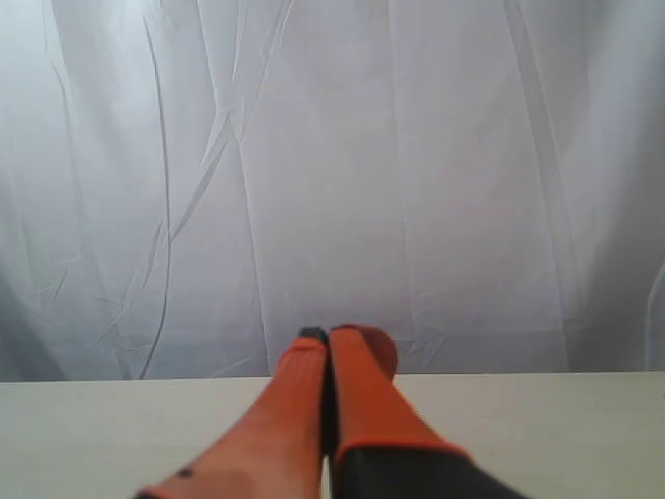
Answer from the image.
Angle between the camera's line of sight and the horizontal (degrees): 12
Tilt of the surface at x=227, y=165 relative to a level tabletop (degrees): 87
